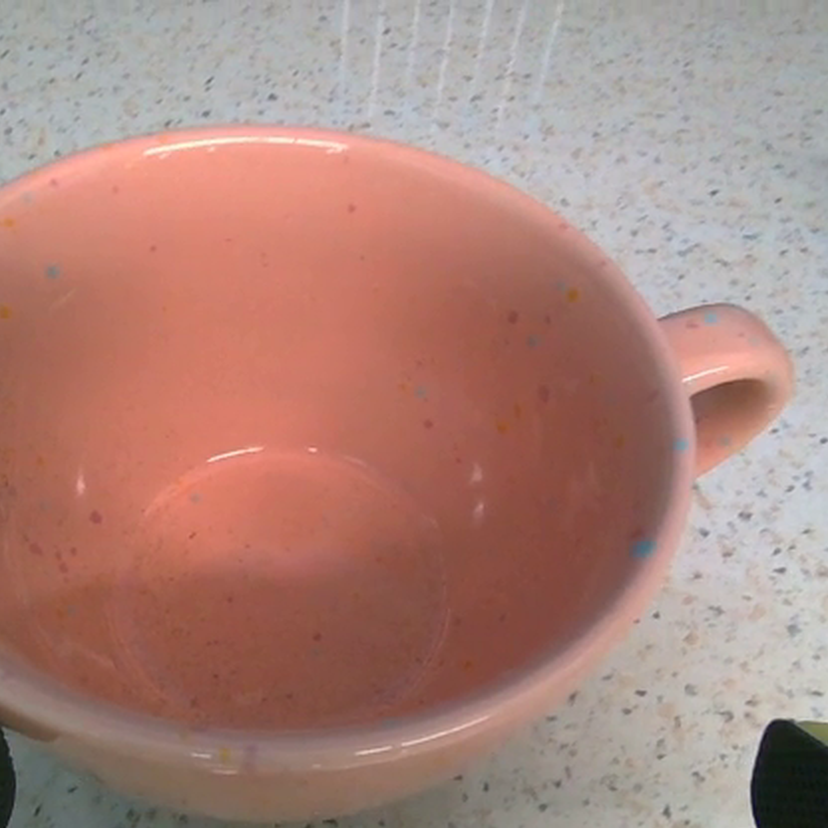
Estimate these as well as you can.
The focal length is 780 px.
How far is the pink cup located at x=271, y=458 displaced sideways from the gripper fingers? Left by 0.025 m.
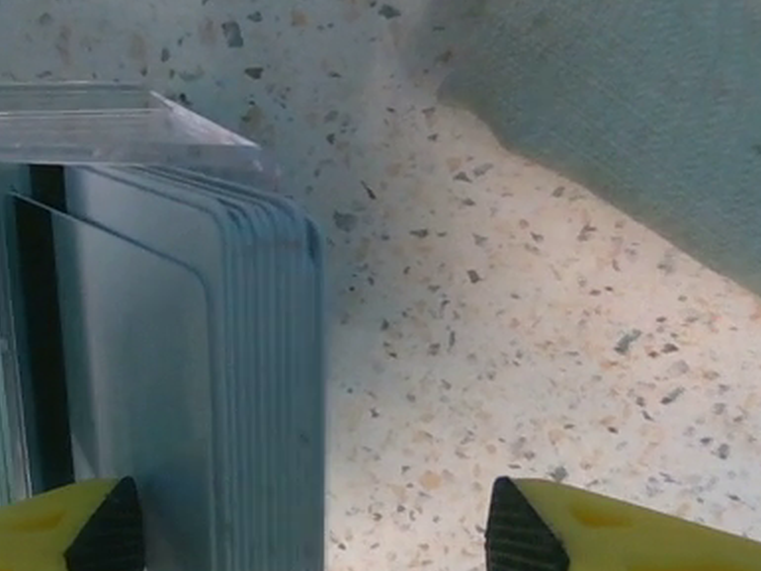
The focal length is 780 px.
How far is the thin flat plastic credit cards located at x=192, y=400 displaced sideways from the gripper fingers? Left by 0.012 m.
